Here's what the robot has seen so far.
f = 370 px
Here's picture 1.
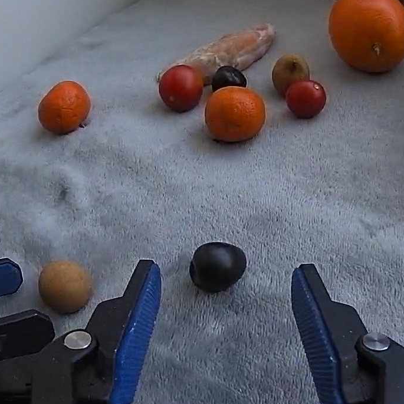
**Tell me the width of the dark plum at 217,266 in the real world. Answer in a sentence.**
In reality, the dark plum at 217,266 is 0.8 in wide.

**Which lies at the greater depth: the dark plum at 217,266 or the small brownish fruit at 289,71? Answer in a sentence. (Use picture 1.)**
Looking at the dark plum at 217,266 and the small brownish fruit at 289,71, the one further back is the small brownish fruit.

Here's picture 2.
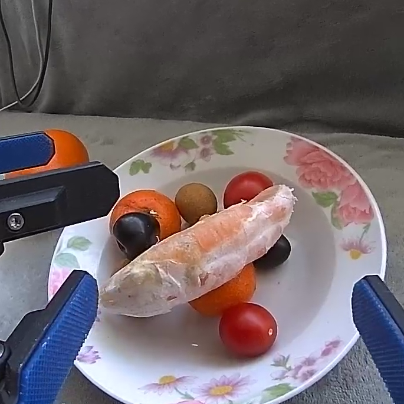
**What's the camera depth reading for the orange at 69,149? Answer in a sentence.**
The depth at the orange at 69,149 is 9.7 in.

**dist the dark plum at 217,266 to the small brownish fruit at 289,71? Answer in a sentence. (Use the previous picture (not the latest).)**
A straight line from the dark plum at 217,266 to the small brownish fruit at 289,71 would be 5.8 in long.

